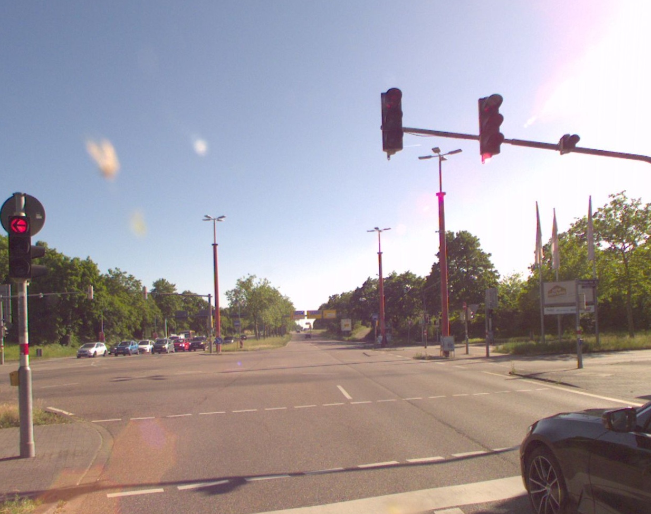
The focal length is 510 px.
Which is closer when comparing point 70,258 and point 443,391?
point 443,391

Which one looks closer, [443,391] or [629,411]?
[629,411]

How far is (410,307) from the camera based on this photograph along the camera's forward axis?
7616 centimetres

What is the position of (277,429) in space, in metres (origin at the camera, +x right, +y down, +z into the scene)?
(-0.81, 2.83, 8.19)

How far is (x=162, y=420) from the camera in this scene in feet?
29.7

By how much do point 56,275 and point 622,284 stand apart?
5883cm

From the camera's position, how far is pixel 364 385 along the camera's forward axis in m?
15.1

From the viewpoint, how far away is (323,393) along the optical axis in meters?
13.1

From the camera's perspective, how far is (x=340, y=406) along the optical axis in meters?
10.8

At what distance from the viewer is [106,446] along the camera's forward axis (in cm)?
699

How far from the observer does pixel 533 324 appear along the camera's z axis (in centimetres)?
6819

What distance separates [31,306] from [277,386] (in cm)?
5537

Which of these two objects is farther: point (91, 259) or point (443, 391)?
point (91, 259)

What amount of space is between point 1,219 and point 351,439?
5.78 metres

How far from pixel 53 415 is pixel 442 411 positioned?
25.2 feet

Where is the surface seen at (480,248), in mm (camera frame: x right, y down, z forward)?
(20236, -781, 70952)

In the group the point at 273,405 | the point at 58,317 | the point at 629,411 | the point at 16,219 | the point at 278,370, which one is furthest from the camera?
the point at 58,317

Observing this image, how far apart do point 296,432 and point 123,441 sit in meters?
2.69

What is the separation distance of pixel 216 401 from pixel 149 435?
4.14 m

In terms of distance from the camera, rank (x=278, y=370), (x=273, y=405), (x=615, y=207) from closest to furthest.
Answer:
(x=273, y=405)
(x=278, y=370)
(x=615, y=207)

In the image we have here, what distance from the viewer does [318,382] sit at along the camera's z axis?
16071 millimetres

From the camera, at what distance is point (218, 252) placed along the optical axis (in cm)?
4821

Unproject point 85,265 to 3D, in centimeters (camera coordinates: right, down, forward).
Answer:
(-3108, 111, 6373)
